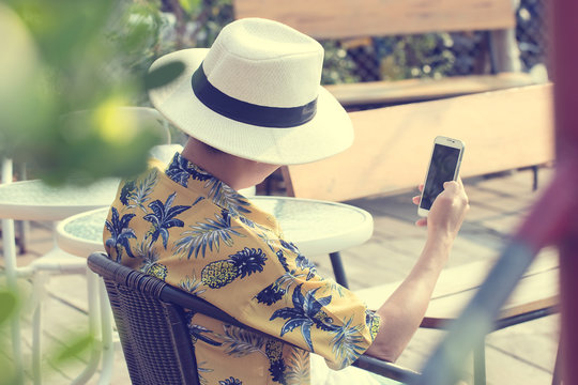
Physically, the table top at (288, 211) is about sixty-two centimetres in length.
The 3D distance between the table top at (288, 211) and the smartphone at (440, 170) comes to forty-nine centimetres.
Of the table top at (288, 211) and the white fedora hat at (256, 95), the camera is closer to the white fedora hat.
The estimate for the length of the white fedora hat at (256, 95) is thirty-two centimetres.
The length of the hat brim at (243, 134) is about thirty-one centimetres.
